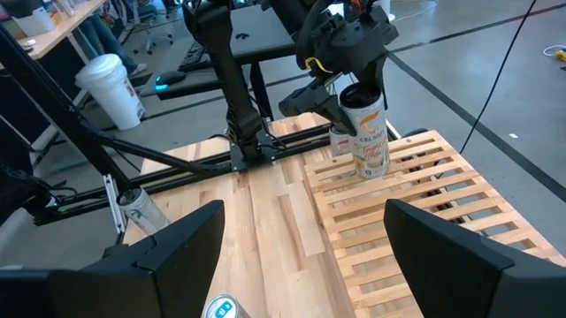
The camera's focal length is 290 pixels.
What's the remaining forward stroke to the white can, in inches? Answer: 11.5
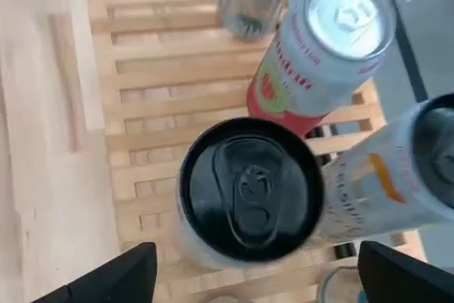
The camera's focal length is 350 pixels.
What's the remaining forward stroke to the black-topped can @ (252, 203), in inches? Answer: 0.7
